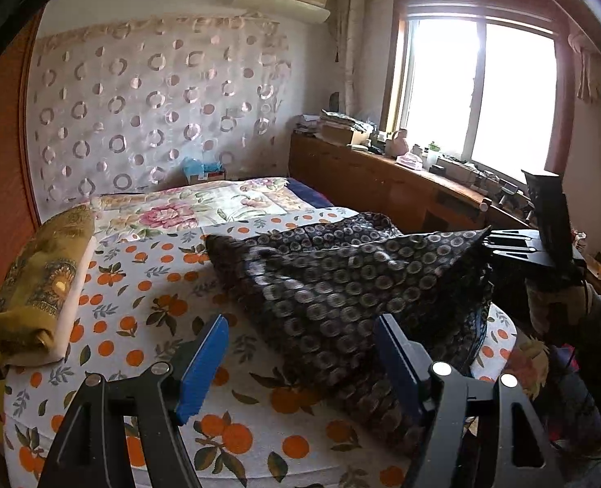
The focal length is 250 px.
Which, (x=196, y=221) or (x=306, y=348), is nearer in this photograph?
(x=306, y=348)

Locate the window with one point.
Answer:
(479, 84)

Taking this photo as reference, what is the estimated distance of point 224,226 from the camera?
448mm

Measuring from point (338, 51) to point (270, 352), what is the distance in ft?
8.36

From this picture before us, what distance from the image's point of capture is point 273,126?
84.74 inches

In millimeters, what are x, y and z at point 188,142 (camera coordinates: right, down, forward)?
(-914, -846, 1820)

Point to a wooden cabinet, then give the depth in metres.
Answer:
[389, 186], 1.588 metres

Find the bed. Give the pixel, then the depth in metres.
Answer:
[152, 292], 0.273 metres

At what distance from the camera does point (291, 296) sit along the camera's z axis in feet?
0.75

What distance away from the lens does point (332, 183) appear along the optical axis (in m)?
2.00

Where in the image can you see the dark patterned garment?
(348, 292)

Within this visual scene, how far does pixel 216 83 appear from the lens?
1.68m

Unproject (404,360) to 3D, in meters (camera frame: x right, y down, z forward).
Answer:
(0.039, 0.043, 0.081)

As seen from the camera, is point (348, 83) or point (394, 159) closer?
point (394, 159)

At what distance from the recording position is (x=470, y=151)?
55.25 inches

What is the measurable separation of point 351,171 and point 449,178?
0.73 metres

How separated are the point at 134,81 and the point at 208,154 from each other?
0.93m

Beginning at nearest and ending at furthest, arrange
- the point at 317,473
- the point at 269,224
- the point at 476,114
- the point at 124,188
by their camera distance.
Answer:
1. the point at 317,473
2. the point at 269,224
3. the point at 476,114
4. the point at 124,188

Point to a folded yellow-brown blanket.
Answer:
(42, 280)

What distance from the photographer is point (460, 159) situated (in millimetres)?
1496

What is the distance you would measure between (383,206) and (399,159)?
35.4 cm

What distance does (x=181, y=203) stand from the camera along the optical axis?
1.20m
